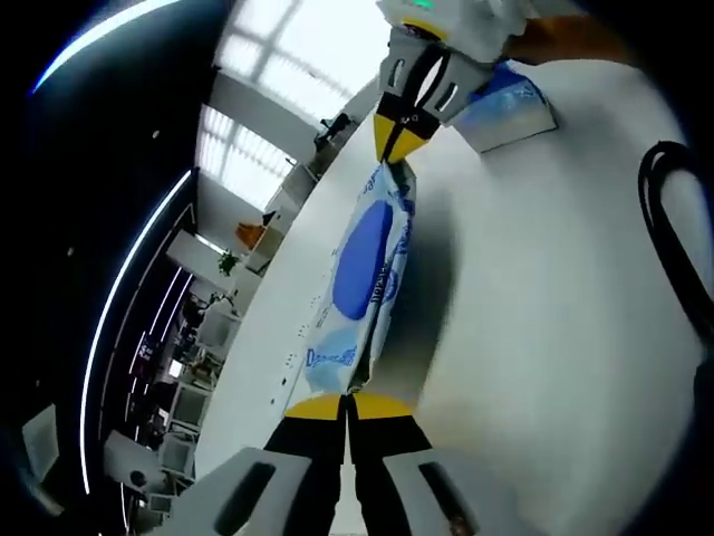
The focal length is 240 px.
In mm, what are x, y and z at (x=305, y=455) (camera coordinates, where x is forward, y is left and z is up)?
(60, 15, -54)

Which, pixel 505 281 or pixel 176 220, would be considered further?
pixel 176 220

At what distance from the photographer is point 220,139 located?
287.6cm

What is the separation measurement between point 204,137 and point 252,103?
1454 millimetres

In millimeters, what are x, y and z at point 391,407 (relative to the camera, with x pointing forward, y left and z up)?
(88, -16, -51)

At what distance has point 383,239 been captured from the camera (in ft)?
0.564

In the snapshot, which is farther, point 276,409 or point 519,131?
point 276,409

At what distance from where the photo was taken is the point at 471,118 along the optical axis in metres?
0.161

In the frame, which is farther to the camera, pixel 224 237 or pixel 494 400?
pixel 224 237

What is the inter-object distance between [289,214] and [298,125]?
1.207 m

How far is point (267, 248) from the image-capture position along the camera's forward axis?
10.039 ft

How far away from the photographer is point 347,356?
138 mm

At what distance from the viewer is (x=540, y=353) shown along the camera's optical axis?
0.273ft

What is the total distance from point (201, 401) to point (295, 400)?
100.73 inches

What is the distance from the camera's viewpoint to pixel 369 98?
1.834 meters

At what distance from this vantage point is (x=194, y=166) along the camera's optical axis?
3591mm

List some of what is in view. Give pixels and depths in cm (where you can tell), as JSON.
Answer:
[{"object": "white table", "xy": [536, 313], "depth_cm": 9.5}, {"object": "black cable", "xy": [665, 237]}]

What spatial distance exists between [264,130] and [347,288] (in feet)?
11.060
